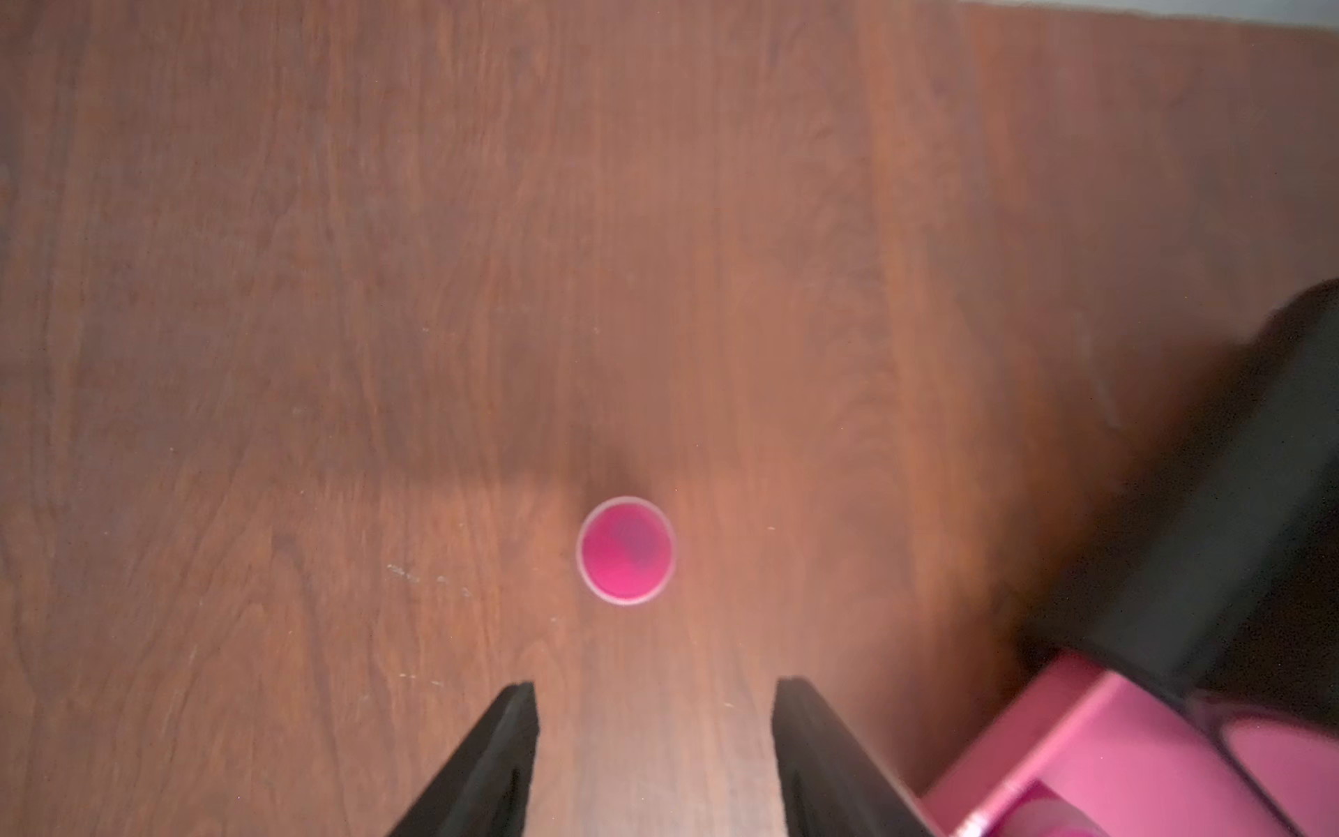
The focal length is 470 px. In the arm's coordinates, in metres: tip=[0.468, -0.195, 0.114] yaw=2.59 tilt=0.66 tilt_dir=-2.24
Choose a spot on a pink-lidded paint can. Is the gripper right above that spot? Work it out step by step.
Pink-lidded paint can: at (626, 552)
Spot straight below the gripper: (640, 603)
Offset right in the picture ≈ -0.006 m
Offset up in the picture ≈ 0.021 m
Picture right, in the arm's axes = (cos(yaw), sin(yaw)) = (cos(2.59), sin(2.59)) = (-0.852, 0.524)
Picture up, in the arm's axes = (-sin(yaw), cos(yaw)) = (-0.524, -0.852)
Move = offset right × picture right + offset up × picture up = -0.006 × (-0.852, 0.524) + 0.021 × (-0.524, -0.852) = (-0.006, -0.021) m
Goal = tip + move = (0.468, -0.195) + (-0.006, -0.021) = (0.462, -0.216) m
Distance to move = √((-0.006)² + (-0.021)²) = 0.022 m
Lined up (within 0.02 m)? 0.022 ≥ 0.02, so no
